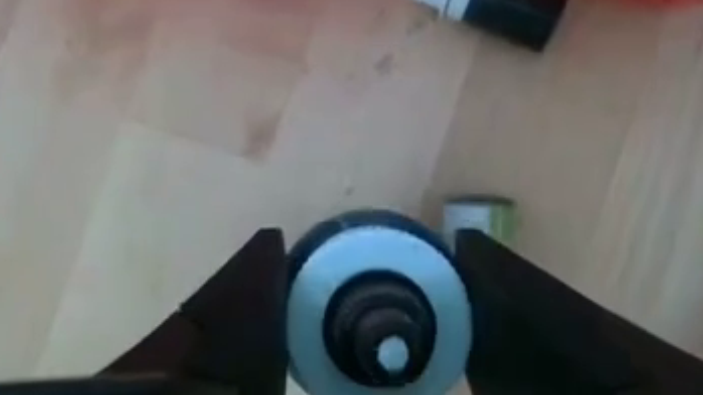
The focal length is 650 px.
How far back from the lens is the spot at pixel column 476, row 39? I'd say 18.5 cm.
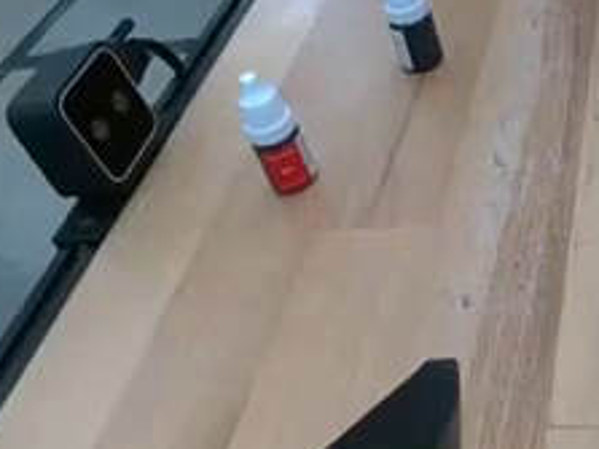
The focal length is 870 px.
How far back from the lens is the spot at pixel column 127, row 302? I'd say 32.8 cm.
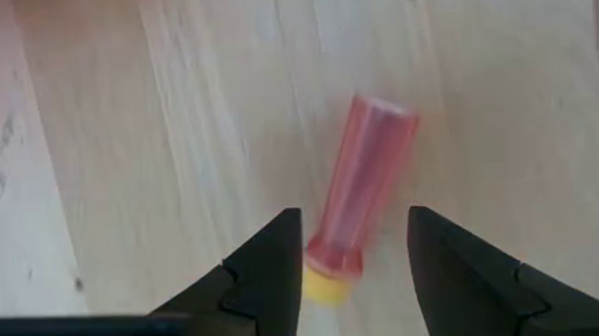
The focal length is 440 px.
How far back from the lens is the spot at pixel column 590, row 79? I'd say 12.9 cm.
